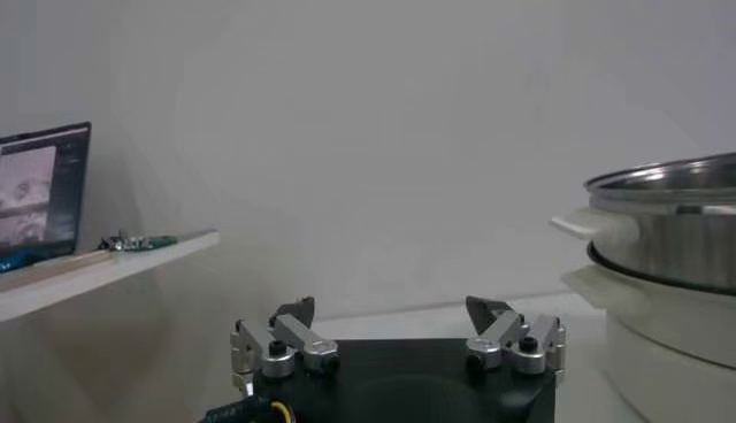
**Depth of the spot at pixel (583, 101) from the viewer?**
0.626 m

**Need depth of the spot at pixel (560, 71) from the camera.**
0.624 m

**In this photo, does the spot at pixel (274, 238) lie less than 0.3 m from the point the shot was taken from?**
No

**The spot at pixel (696, 269) and the spot at pixel (45, 317): which is further from the camera?**
The spot at pixel (45, 317)

**how far between the spot at pixel (560, 71) and the spot at pixel (583, 101)**
0.063 m

